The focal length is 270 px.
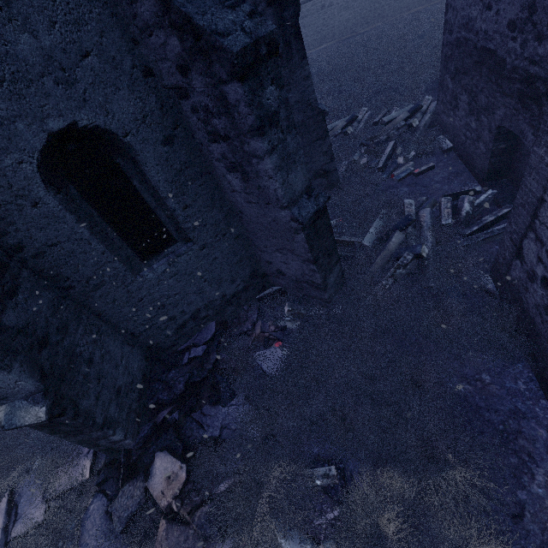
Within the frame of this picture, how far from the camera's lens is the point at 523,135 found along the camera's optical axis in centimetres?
437

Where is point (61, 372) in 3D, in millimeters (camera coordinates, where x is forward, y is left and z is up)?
(3145, 2442, -1135)

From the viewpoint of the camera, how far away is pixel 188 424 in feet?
12.8

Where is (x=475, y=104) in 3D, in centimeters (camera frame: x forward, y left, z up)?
(568, -418, 352)

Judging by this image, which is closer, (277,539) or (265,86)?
(265,86)

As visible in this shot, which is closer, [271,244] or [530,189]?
[530,189]

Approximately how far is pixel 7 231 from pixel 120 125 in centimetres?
170

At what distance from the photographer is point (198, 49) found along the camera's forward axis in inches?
98.7

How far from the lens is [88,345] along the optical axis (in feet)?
11.9

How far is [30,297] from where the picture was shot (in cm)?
310

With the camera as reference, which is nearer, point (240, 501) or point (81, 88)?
point (81, 88)

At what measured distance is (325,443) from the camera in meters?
3.45

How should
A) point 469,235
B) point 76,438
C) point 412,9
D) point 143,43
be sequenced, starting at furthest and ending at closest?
point 412,9 > point 469,235 > point 76,438 > point 143,43

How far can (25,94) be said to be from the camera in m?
2.57

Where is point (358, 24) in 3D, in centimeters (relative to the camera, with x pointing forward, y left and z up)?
(2075, -639, 1890)

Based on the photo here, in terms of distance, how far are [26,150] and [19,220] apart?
77 cm

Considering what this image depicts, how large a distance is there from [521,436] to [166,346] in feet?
17.0

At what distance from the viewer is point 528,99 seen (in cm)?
411

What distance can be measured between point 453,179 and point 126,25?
6.88m

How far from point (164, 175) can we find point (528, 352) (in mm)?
5285

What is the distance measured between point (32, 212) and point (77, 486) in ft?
13.1

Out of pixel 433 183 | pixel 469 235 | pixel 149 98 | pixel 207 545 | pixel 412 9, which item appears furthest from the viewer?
pixel 412 9

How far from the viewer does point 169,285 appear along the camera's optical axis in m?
4.37
